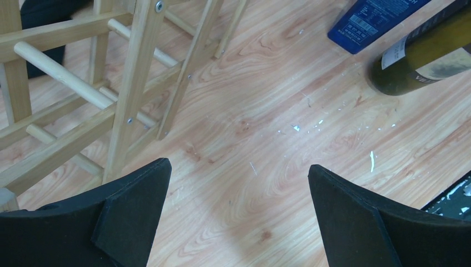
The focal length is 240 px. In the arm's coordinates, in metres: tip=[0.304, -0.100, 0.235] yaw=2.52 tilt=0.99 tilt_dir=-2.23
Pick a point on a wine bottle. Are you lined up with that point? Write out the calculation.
Wine bottle: pixel (429, 55)
Spot straight below the gripper: (230, 163)
Gap right in the image ~ 0.226 m
Gap up in the image ~ 0.130 m
Image right, in the arm's axes = (cos(yaw), sin(yaw)) = (cos(2.52), sin(2.52)) = (-0.813, 0.582)
Image up, in the arm's axes = (-sin(yaw), cos(yaw)) = (-0.582, -0.813)
Move = gap right * image right + gap up * image up = 0.226 * (-0.813, 0.582) + 0.130 * (-0.582, -0.813) = (-0.259, 0.026) m
Target = tip + move = (0.304, -0.100) + (-0.259, 0.026) = (0.045, -0.074) m
Distance to move = sqrt((-0.259)**2 + 0.026**2) = 0.260 m
Lined up (within 0.02 m)? 0.260 >= 0.02, so no
